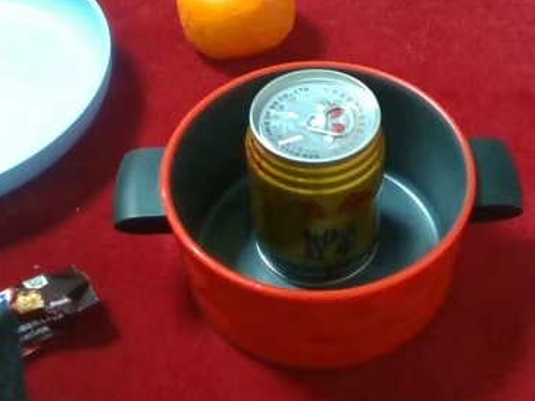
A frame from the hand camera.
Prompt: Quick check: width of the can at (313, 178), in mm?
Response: Maybe 60mm.

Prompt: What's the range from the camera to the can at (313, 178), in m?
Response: I'd estimate 0.389m.

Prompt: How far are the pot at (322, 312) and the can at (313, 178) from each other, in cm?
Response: Estimated: 5.7cm.

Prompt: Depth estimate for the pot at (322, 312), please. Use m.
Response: About 0.372m from the camera.

